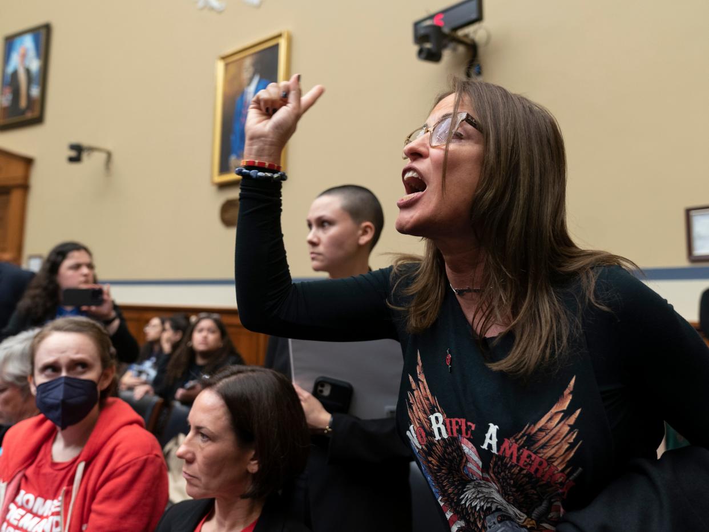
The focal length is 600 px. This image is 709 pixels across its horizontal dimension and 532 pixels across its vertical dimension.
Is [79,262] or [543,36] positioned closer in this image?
[79,262]

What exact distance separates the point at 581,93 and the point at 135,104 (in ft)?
18.8

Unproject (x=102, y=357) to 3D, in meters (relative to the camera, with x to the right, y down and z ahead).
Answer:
(-0.83, 0.30, 1.98)

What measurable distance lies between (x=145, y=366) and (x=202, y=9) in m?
4.25

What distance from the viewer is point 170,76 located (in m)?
7.44

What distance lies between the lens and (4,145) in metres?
9.28

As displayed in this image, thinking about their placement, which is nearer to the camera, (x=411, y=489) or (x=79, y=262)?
(x=411, y=489)

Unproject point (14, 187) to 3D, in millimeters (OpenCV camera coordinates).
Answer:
(-4994, -1153, 8867)

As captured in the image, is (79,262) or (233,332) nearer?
(79,262)

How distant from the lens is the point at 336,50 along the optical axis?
595cm

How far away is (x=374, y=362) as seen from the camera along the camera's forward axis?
1689 mm

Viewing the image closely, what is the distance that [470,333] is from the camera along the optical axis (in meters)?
1.03

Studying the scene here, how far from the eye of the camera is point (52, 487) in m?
1.78

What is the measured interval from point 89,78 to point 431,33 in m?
5.64

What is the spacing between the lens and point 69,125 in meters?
8.48

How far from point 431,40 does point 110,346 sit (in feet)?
11.9

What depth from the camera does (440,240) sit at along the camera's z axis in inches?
42.2

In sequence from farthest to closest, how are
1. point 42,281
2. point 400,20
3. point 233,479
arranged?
point 400,20, point 42,281, point 233,479

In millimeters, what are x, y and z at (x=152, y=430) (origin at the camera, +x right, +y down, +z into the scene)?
(-957, 778, 2861)

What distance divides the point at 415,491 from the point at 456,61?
4.00 m

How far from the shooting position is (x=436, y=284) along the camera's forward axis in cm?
113

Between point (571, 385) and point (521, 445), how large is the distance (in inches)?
4.6

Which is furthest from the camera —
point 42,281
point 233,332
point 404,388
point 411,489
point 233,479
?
point 233,332
